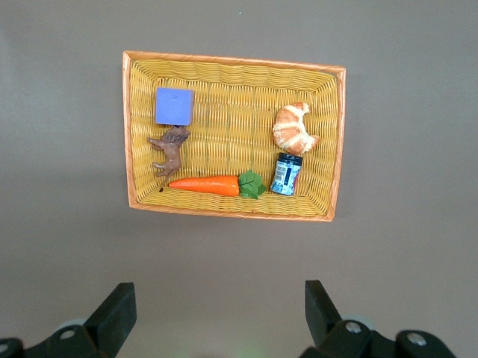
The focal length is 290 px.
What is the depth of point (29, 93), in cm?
55.6
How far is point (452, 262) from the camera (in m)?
0.627
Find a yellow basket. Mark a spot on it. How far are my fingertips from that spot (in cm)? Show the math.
Where the fingertips would meet: at (221, 285), depth ≈ 16.4 cm
Yellow basket: at (336, 141), depth ≈ 53.0 cm
Ahead = object depth - fingertip depth = 53.0 - 16.4 = 36.6 cm
Right of the fingertips ≈ 18.6 cm
Down from the fingertips ≈ -13.1 cm
Distance = √(ahead² + right² + down²) = √(36.6² + 18.6² + (-13.1)²) = 43.1 cm
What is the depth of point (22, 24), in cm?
53.5
